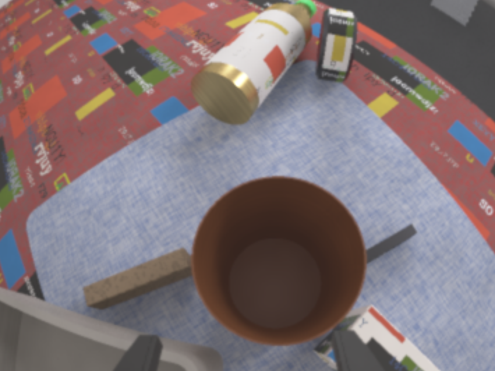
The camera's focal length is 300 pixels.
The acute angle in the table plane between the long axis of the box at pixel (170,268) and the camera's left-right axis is 21°.
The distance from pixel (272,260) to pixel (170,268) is 0.08 meters.
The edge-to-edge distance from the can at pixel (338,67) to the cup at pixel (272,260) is 0.17 meters.
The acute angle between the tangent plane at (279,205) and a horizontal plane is 85°.
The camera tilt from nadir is 28°.
